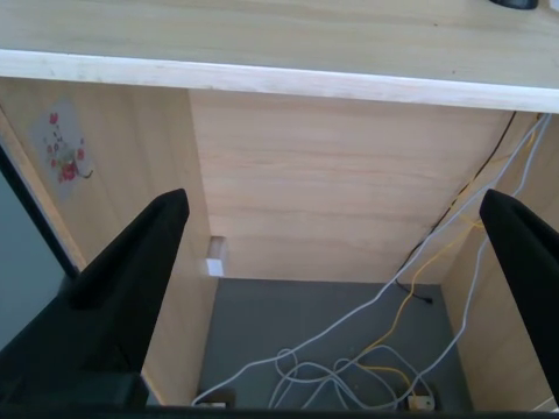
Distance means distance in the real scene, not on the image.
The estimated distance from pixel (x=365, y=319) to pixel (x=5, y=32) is 110.4 cm.
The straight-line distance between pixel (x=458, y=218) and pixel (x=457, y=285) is 24.5 cm.
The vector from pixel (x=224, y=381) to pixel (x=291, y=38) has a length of 99.0 cm.
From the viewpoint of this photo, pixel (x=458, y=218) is 102.1 cm away.
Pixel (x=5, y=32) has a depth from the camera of 27.7 cm.
